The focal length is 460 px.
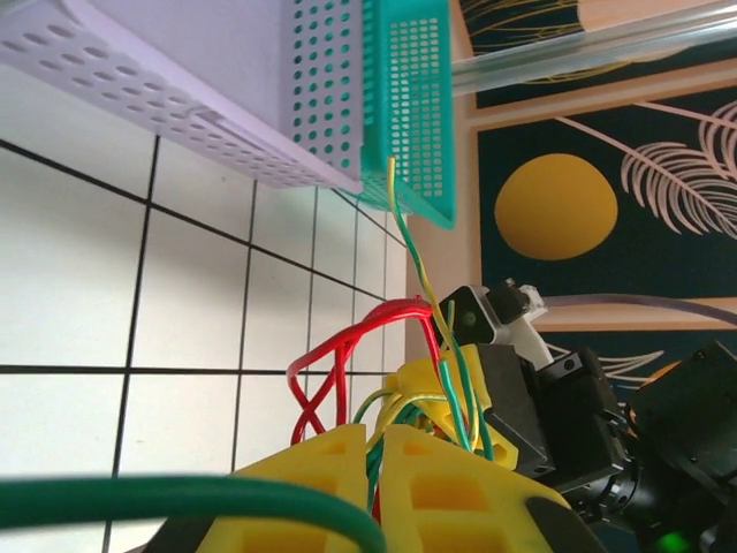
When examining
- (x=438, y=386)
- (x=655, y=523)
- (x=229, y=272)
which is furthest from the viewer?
(x=229, y=272)

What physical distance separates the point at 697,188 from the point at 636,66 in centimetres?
22.0

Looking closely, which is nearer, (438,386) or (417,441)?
(417,441)

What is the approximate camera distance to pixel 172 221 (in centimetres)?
29.3

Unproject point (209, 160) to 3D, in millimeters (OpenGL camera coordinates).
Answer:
(-113, 85, -326)

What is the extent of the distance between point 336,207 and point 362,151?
0.141m

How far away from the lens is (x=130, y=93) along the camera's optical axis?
0.738 feet

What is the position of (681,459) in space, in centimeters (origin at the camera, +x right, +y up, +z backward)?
(16.3, -9.3, -23.4)

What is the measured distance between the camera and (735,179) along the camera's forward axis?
630 millimetres

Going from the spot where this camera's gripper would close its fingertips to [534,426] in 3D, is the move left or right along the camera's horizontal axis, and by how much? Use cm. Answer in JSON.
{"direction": "right", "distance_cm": 7.4}

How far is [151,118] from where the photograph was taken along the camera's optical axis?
0.836ft

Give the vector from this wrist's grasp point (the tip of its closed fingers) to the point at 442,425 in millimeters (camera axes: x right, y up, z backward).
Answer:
(31, -28, -98)

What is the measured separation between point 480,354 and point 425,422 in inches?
1.57

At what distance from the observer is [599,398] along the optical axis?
0.210m

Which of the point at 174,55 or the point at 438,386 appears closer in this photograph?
the point at 438,386

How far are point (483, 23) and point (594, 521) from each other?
2.326 feet

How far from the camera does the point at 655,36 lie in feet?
2.258

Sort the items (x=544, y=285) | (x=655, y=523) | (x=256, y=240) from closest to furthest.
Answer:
1. (x=655, y=523)
2. (x=256, y=240)
3. (x=544, y=285)

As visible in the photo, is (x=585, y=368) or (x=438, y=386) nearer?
(x=438, y=386)

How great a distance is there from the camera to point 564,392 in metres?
0.224

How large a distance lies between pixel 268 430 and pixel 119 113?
0.843 ft

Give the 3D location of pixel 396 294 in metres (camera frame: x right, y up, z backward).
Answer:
(0.046, -0.023, -0.684)

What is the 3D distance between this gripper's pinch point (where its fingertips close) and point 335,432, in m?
0.013

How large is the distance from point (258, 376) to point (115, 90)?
228mm

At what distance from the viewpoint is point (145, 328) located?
27.0 cm

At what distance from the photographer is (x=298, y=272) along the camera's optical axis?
432 millimetres

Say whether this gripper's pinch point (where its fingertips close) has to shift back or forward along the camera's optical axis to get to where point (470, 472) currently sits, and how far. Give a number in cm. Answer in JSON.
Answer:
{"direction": "back", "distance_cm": 2.3}
